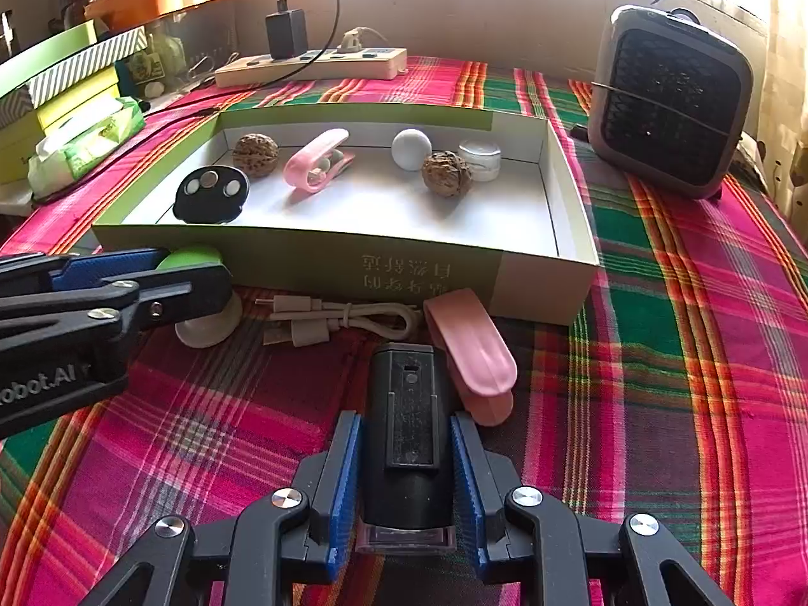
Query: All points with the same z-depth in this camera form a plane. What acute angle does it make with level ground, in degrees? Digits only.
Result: 42
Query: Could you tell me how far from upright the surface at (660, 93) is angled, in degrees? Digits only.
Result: 7
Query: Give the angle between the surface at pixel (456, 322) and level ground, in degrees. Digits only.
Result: 8
